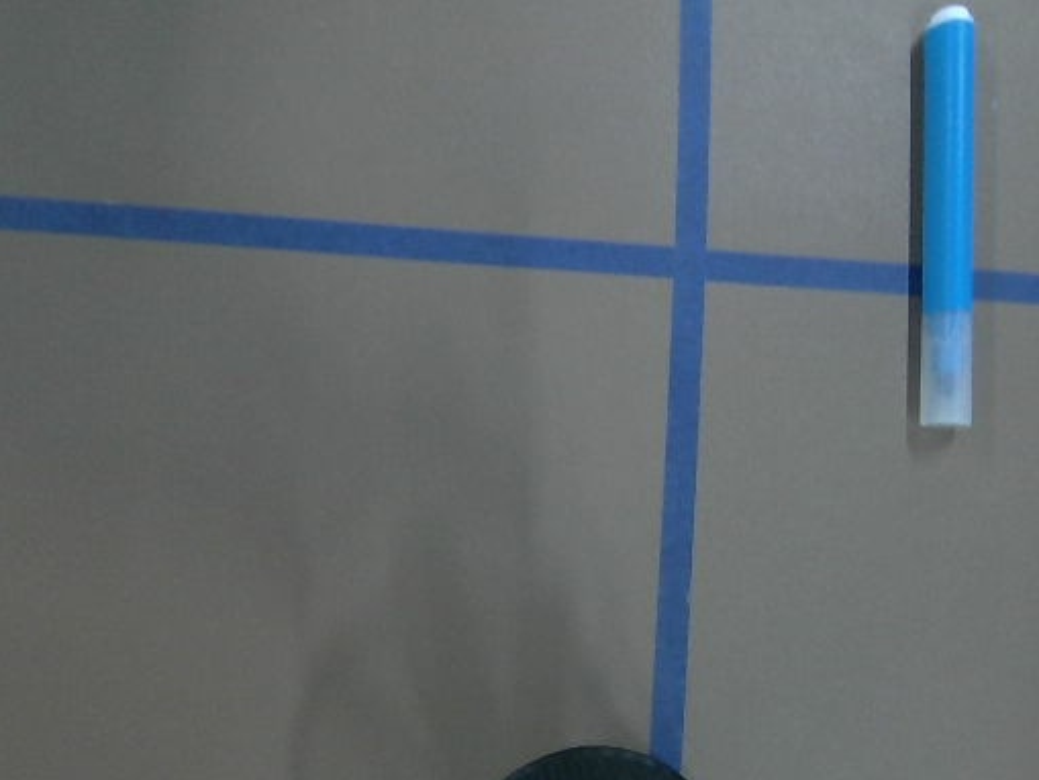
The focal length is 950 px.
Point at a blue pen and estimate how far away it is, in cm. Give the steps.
Position in the image: (952, 31)
Opposite edges: (946, 425), (949, 7)
Size in pixels = √((949 - 946)² + (425 - 7)²) = 418 px
True size ≈ 12.9 cm
Distance from the camera = focal length × true size / size in pixels = 950 × 12.9 / 418 = 29.3 cm
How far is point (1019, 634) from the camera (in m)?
0.293
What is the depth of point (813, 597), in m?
0.286
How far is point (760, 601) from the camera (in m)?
0.285
